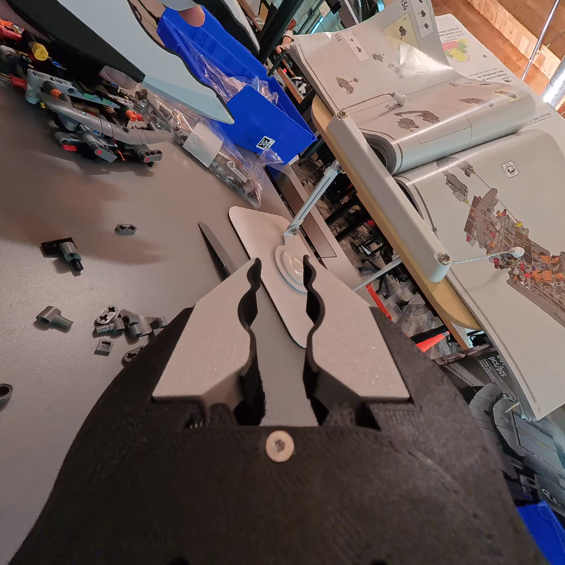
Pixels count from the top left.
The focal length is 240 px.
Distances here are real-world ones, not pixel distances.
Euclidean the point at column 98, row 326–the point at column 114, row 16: 17.2 centimeters.
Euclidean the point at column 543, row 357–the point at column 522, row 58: 633.8 centimeters.
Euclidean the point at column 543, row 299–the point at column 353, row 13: 241.8 centimeters.
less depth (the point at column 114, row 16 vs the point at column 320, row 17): The point at column 114, row 16.
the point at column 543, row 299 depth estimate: 22.4 centimeters.
